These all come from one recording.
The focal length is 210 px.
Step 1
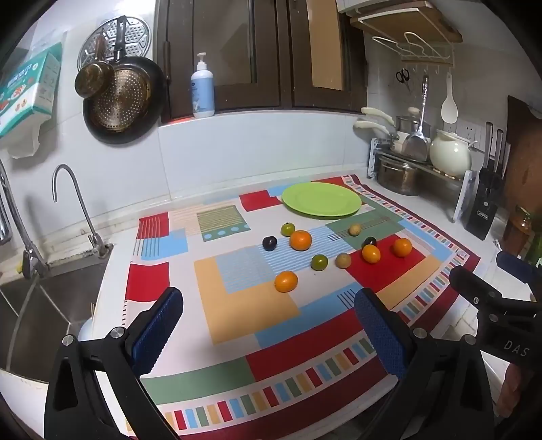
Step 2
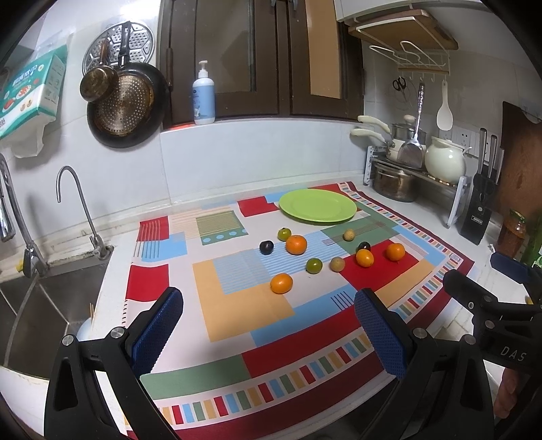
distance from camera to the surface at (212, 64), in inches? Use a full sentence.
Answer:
In camera coordinates, the surface at (212, 64) has a depth of 18.1 in.
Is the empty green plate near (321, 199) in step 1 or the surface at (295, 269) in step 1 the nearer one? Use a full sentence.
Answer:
Of the empty green plate near (321, 199) in step 1 and the surface at (295, 269) in step 1, the shallower in depth is the surface at (295, 269) in step 1.
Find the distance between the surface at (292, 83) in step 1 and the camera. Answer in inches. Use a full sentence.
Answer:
The surface at (292, 83) in step 1 has a depth from the camera of 21.5 in.
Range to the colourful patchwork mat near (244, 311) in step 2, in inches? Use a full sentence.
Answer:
The colourful patchwork mat near (244, 311) in step 2 appears at a camera distance of 11.3 in.
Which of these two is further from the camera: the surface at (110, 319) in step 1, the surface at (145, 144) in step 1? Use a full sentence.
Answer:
In terms of distance to the camera, between the surface at (110, 319) in step 1 and the surface at (145, 144) in step 1 the larger belongs to the surface at (145, 144) in step 1.
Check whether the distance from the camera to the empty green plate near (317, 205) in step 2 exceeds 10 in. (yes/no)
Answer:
Yes
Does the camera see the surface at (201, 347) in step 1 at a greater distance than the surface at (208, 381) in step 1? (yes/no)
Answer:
Yes
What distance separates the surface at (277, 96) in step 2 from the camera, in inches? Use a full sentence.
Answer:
The camera sees the surface at (277, 96) in step 2 at a depth of 22.5 in.
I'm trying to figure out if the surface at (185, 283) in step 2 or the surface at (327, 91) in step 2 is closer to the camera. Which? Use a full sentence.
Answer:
Of the surface at (185, 283) in step 2 and the surface at (327, 91) in step 2, the shallower in depth is the surface at (185, 283) in step 2.
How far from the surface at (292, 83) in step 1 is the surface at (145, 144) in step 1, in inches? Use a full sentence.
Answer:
The Euclidean distance from the surface at (145, 144) in step 1 to the surface at (292, 83) in step 1 measures 18.9 in.
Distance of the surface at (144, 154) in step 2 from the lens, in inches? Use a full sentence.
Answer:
From where the picture was taken, the surface at (144, 154) in step 2 is about 17.6 in away.
